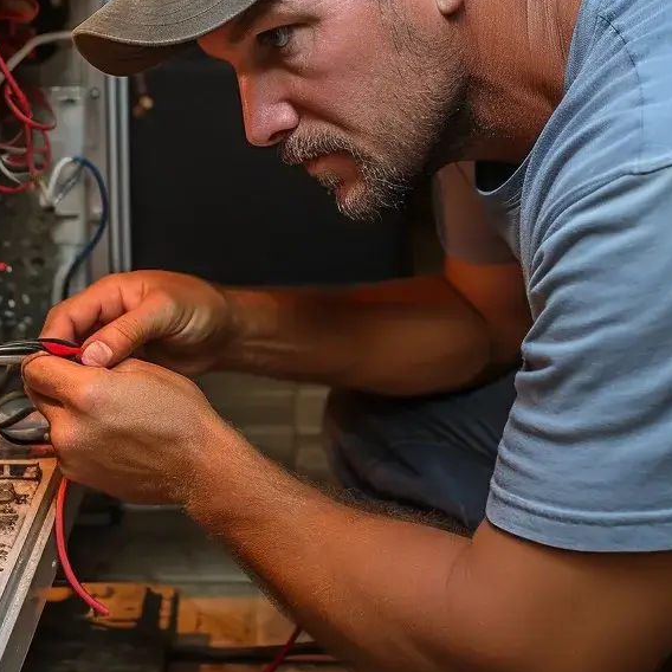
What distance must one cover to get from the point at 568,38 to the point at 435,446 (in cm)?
67

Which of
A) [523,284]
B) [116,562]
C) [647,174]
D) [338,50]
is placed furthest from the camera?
[116,562]

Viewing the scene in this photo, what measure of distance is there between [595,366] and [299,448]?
4.26 ft

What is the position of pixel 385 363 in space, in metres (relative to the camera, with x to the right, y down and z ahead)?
(0.06, 0.03, 1.46)

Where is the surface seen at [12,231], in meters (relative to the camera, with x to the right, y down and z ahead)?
(-0.44, -0.14, 1.56)

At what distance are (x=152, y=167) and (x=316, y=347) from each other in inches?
28.0

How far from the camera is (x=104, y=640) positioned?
4.97 feet

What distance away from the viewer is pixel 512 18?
931 millimetres

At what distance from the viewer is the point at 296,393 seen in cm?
225

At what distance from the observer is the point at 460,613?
2.83ft

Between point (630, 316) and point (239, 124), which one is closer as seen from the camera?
point (630, 316)

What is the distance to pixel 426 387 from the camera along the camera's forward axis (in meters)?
1.49

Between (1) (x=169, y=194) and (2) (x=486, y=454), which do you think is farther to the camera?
(1) (x=169, y=194)

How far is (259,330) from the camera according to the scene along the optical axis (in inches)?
54.5

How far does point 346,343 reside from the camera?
1.44 meters

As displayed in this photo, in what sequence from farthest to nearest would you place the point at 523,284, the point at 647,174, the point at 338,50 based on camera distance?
the point at 523,284 → the point at 338,50 → the point at 647,174

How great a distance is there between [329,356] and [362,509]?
0.43 m

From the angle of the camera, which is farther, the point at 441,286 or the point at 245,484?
the point at 441,286

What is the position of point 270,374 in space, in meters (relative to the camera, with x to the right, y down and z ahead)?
(-0.08, 0.05, 1.43)

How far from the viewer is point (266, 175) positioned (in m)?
1.99

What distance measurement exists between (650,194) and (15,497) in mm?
690

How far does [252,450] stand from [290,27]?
0.35 m

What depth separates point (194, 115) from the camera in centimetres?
197
